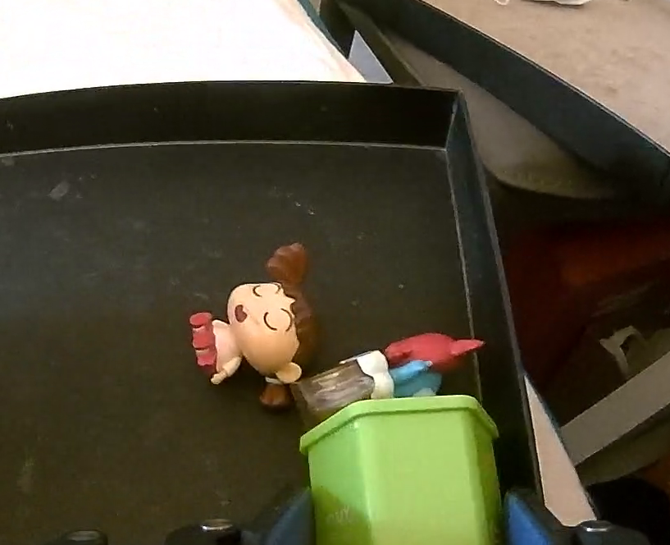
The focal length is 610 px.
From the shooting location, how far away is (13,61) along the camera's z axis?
1.179ft

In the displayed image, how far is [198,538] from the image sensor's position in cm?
8.9

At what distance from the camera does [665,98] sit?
0.398 metres

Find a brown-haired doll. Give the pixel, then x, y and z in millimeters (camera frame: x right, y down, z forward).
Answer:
[260,336], at (-23, 19, 185)

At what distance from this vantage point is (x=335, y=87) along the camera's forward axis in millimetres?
270

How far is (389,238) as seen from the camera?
249 mm

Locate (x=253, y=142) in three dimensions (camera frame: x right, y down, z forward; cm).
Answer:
(-3.9, -6.2, 28.7)

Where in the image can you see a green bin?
(407, 500)

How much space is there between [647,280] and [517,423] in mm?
414

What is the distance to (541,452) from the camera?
0.622ft

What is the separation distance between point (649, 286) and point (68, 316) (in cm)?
49.5

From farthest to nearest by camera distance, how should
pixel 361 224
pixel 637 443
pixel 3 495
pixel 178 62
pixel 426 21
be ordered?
pixel 637 443 > pixel 426 21 > pixel 178 62 > pixel 361 224 > pixel 3 495

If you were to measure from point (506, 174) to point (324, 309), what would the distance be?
156mm

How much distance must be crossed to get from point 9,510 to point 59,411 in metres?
0.039

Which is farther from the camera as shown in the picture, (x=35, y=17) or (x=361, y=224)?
(x=35, y=17)

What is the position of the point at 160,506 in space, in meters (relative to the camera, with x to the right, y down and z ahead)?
(-0.055, 0.070, 0.172)

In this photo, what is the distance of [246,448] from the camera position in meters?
0.187

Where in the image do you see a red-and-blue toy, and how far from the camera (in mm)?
(424,356), 179 mm

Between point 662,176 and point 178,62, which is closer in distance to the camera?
point 662,176

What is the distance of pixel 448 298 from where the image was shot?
230mm
